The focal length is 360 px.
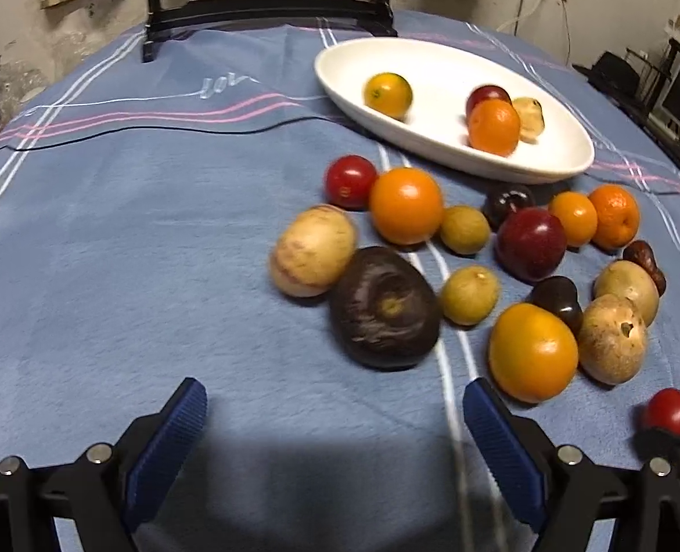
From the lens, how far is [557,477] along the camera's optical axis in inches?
2.46

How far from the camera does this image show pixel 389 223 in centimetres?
16.8

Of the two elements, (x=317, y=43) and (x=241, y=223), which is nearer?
(x=241, y=223)

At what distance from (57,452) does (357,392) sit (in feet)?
0.421

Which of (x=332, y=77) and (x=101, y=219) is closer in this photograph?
(x=101, y=219)

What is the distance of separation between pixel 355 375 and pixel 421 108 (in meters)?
0.242

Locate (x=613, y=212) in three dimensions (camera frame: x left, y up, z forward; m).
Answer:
(-0.183, 0.043, 0.185)

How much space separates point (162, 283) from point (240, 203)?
6.4 cm

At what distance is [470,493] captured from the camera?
110mm

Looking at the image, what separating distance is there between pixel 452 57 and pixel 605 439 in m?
0.396

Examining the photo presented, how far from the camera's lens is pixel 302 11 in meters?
0.422

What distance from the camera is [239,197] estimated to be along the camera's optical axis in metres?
0.193

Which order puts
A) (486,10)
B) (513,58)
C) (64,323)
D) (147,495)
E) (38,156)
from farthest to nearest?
(486,10)
(513,58)
(38,156)
(64,323)
(147,495)

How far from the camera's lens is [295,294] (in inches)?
5.72

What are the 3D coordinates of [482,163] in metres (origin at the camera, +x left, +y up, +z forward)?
(-0.086, 0.068, 0.196)

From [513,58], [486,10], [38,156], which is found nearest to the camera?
[38,156]

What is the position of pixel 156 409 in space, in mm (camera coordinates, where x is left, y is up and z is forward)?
(70, -51, 117)

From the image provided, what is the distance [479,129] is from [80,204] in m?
0.271

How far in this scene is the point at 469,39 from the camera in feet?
1.599

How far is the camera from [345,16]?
44.2 cm

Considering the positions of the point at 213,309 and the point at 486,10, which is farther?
the point at 486,10

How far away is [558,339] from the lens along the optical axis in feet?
0.387

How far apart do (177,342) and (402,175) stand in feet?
0.421
